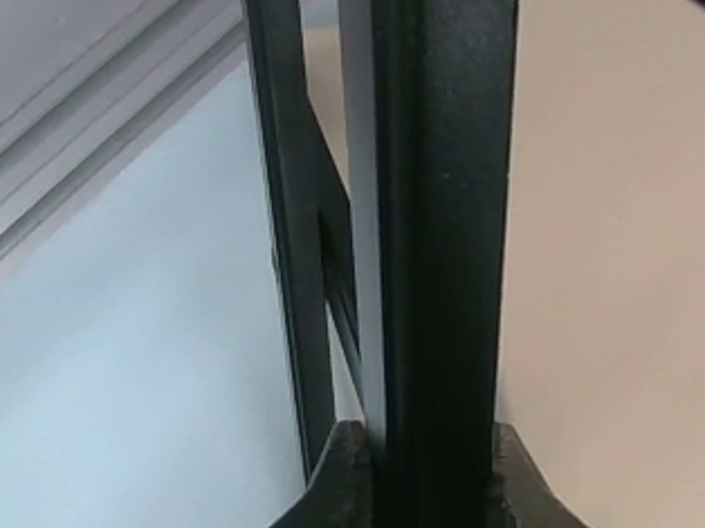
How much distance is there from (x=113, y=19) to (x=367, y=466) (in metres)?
0.342

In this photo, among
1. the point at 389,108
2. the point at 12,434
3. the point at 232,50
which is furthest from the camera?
the point at 232,50

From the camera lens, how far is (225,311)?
0.384 meters

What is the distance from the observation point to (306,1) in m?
0.414

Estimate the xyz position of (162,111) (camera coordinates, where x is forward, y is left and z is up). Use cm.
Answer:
(40.9, 8.4, 6.7)

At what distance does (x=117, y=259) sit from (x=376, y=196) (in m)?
0.314

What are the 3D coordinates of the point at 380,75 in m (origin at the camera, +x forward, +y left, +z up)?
(0.080, -0.003, 0.017)

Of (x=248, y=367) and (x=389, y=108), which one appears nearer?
(x=389, y=108)

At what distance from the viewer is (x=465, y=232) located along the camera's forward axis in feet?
0.292

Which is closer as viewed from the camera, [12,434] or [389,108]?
[389,108]

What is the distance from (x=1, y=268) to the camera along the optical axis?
387mm

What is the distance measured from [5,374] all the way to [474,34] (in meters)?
0.336

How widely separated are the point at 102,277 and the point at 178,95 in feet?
0.296

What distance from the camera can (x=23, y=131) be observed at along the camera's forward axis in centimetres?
40.5

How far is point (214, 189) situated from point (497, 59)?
12.75 inches

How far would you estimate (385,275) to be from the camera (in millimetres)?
93

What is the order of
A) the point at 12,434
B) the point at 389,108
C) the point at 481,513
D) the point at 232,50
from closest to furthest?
the point at 389,108, the point at 481,513, the point at 12,434, the point at 232,50

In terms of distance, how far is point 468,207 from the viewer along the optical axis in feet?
0.287

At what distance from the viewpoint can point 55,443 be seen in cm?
36.7

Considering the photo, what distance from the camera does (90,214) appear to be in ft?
1.272

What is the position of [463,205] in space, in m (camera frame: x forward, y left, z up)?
(0.087, -0.011, 0.006)

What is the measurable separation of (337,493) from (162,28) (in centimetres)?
35.1
